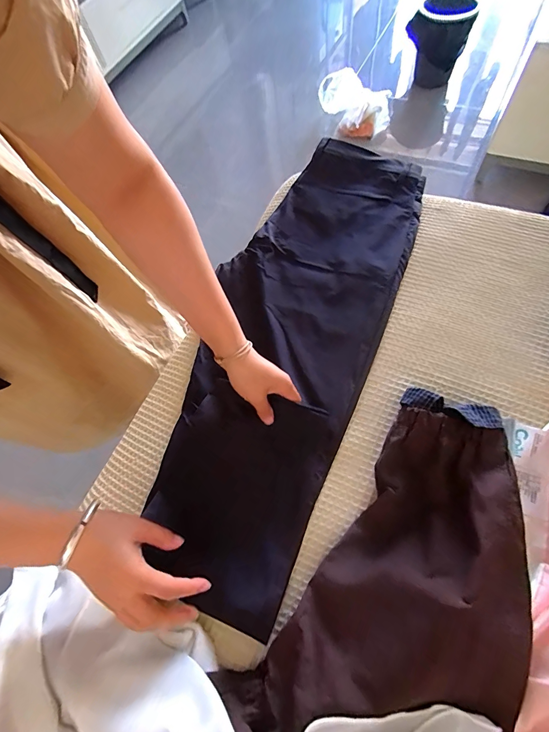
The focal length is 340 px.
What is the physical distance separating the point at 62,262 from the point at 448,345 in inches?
21.45

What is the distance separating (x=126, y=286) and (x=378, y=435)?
0.468 m

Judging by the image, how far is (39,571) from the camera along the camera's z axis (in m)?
0.391

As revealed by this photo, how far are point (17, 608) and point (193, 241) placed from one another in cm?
43.1

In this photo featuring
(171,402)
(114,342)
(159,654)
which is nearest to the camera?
(159,654)

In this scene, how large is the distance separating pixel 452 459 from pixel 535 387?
0.599 feet

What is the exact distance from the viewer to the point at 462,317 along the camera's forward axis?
0.494 meters

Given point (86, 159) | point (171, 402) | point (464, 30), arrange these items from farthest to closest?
1. point (464, 30)
2. point (171, 402)
3. point (86, 159)

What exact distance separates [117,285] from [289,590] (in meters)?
0.509

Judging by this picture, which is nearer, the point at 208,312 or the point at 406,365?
the point at 208,312

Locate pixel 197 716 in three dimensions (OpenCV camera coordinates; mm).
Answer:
(-68, 310, 304)

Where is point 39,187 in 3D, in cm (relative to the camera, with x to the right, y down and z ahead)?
(-29.1, -22.2, 42.5)

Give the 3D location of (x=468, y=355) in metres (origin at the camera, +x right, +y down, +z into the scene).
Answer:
(0.265, -0.014, 0.469)

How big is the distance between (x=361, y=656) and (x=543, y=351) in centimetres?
42.8

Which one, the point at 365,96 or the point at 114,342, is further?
the point at 365,96

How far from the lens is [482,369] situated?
46.3cm

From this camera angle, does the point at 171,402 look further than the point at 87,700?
Yes

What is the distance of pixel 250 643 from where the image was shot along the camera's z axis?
37.4 centimetres

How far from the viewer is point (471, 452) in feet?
1.254

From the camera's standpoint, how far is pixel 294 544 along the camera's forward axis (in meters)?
0.388

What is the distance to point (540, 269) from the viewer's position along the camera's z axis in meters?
0.523

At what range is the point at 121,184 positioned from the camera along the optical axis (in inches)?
11.81

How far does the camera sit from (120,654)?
336mm
